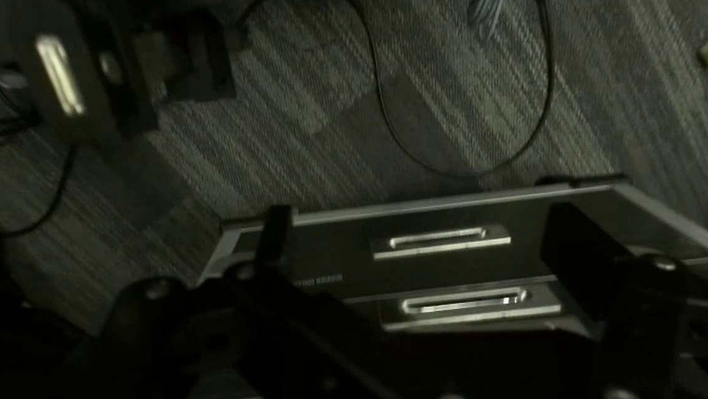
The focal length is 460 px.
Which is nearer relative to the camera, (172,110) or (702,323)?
(702,323)

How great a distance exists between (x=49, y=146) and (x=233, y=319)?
41.90 inches

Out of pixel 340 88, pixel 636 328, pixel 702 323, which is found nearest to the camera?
pixel 636 328

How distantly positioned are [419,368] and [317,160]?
0.859 m

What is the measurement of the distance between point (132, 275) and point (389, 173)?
64.6 centimetres

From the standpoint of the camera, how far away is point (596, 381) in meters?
0.075

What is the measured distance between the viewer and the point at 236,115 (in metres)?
0.898

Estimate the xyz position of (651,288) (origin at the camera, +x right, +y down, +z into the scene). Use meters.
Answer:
(0.064, 0.019, 0.098)

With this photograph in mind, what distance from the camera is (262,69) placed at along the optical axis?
86.7 cm

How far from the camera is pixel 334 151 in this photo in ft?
2.998

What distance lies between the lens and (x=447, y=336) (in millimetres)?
74

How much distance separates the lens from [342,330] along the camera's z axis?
0.291ft

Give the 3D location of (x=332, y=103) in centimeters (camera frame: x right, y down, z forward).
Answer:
(-4.1, -18.5, 88.3)

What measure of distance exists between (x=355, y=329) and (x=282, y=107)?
842mm

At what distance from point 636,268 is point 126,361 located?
0.372 ft

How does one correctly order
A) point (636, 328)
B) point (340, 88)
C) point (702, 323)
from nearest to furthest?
1. point (636, 328)
2. point (702, 323)
3. point (340, 88)

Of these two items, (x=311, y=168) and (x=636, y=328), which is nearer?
(x=636, y=328)

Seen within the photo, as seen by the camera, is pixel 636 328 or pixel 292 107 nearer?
pixel 636 328

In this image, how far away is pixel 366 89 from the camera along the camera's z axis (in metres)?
0.872

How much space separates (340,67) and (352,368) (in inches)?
32.60

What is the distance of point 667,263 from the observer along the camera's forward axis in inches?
4.66

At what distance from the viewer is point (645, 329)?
7.9 cm

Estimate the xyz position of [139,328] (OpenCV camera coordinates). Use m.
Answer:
(-0.040, 0.024, 0.085)
